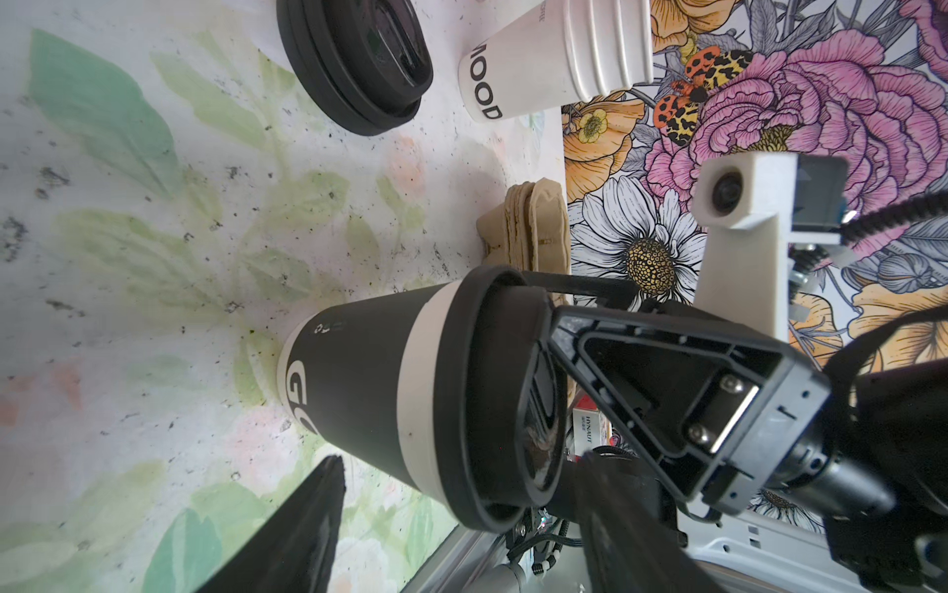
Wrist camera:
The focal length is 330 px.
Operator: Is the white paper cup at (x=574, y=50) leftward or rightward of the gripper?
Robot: right
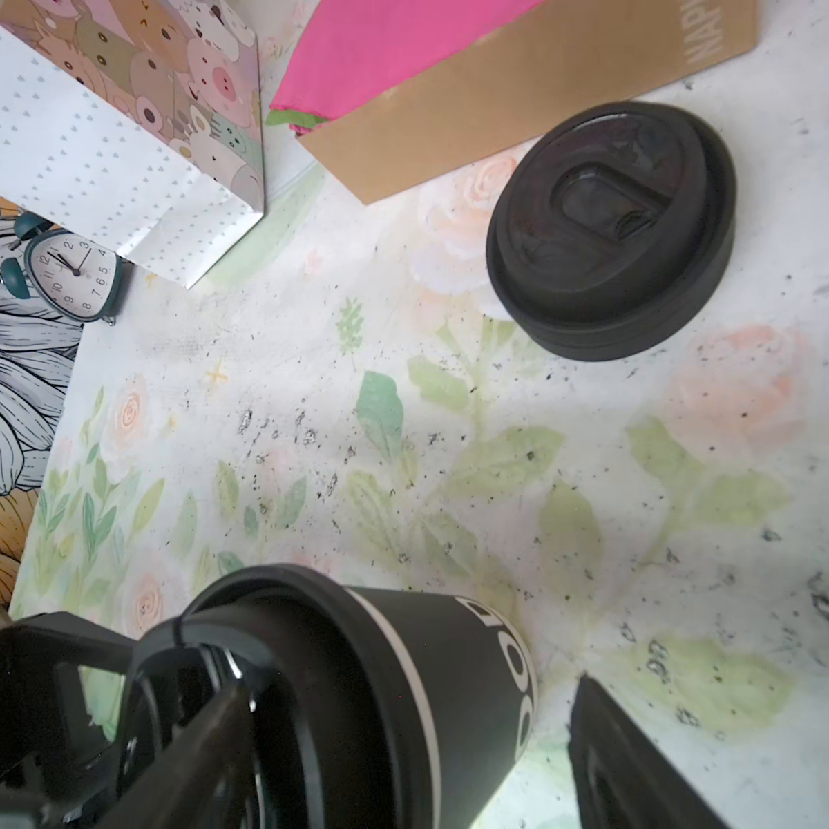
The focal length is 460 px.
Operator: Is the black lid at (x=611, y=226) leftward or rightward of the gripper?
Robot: right
